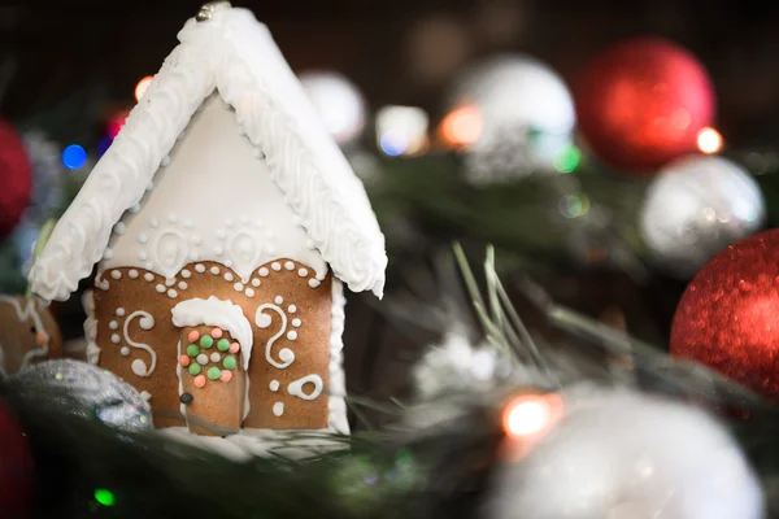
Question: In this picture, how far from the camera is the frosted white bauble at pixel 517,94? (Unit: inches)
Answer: About 28.6 inches from the camera.

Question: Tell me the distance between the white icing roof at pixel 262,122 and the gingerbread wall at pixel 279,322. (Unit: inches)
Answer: It comes to 2.6 inches.

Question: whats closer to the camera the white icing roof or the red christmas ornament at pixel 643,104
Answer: The white icing roof is in front.

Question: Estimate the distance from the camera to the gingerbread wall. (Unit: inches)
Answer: It's roughly 17.4 inches from the lens.

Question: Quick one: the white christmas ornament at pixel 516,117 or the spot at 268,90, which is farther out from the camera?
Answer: The white christmas ornament at pixel 516,117.

